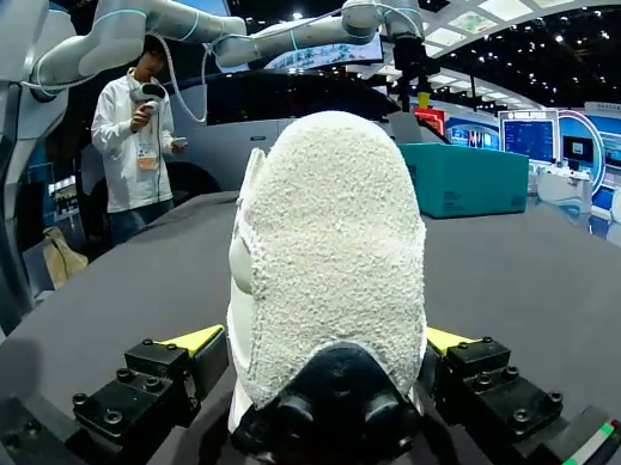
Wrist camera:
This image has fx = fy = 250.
1. What distance is the point at column 513, row 246 from the camera at in inches? A rough figure will do.
11 inches
2. Which is nearer to the camera, would you say: the point at column 448, row 268 or the point at column 391, row 285?
the point at column 391, row 285
3. depth from camera for the point at column 166, row 189
(in inches) A rough figure will do.
43 inches
4. Let me know the depth of the point at column 290, row 84. (in inches) A rough figure will do.
94 inches
5. Would the point at column 141, row 269 be more than 20 inches from the camera in this shot? True or false?
false
6. The point at column 381, row 99 — depth in inches? A rough figure will do.
98 inches
7. Can you measure the point at column 513, row 246 to the point at column 290, row 84 in inches? A rough figure will do.
106 inches
